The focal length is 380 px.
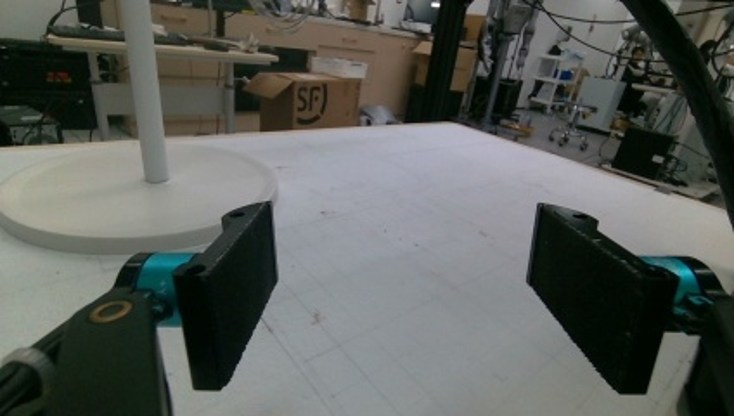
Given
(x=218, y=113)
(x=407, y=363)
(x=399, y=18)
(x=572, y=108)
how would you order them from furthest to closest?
(x=572, y=108) > (x=399, y=18) > (x=218, y=113) > (x=407, y=363)

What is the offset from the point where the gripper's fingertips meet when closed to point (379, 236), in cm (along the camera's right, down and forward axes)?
(0.1, 1.6, 20.2)

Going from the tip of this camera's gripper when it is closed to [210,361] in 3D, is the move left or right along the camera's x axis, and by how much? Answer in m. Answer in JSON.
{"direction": "left", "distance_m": 0.039}

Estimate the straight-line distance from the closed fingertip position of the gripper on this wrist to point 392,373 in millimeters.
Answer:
108

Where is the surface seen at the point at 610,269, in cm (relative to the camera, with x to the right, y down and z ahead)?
(4.9, 1.2, 7.5)

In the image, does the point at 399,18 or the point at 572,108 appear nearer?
the point at 399,18

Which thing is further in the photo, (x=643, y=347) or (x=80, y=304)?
(x=80, y=304)

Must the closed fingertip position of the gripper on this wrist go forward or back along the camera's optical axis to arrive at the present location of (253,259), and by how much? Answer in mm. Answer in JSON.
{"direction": "back", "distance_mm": 22}

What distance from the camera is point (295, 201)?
0.354 meters

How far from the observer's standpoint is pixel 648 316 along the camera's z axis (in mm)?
67

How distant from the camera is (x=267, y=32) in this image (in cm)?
242.7

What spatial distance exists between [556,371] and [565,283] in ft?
0.474

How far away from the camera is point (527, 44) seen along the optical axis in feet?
13.258

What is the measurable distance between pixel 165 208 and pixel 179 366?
0.150 metres

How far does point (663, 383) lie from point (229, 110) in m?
2.143

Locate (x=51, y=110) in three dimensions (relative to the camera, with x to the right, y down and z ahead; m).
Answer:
(-1.785, -0.553, 2.104)

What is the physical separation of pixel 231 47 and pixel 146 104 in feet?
5.299

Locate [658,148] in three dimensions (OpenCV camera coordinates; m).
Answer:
(2.131, -0.438, 2.724)

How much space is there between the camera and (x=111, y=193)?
29.9 centimetres

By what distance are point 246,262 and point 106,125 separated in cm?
207.4

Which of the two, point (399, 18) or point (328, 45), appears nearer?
point (328, 45)

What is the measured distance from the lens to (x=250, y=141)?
498 millimetres

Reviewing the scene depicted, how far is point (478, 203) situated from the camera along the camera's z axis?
41.1 cm

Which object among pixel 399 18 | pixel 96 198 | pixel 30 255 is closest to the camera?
pixel 30 255

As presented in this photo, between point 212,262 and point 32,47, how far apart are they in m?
2.751

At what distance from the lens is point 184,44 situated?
61.41 inches

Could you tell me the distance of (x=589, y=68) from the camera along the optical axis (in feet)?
13.510
